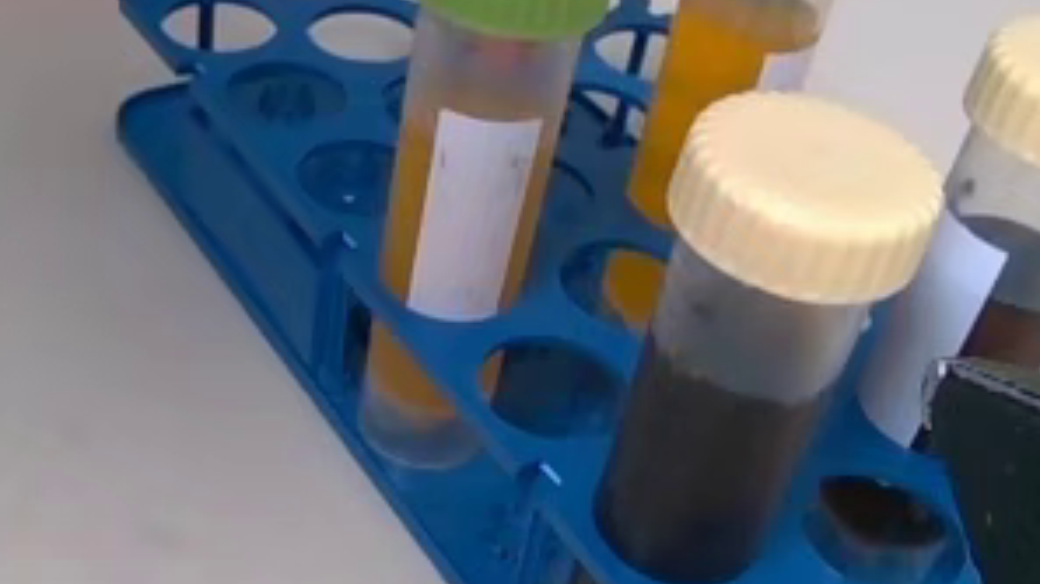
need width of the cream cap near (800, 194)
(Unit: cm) roughly 3.3cm
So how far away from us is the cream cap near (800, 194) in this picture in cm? The depth is 17.6cm.
